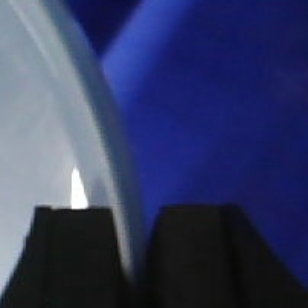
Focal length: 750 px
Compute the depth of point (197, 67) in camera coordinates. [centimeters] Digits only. 46.6
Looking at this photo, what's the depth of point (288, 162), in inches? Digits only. 16.9
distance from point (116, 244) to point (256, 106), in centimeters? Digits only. 35.4
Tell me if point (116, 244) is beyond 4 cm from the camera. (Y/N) Y
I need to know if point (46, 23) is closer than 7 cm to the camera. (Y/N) N
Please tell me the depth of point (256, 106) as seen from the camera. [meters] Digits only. 0.448
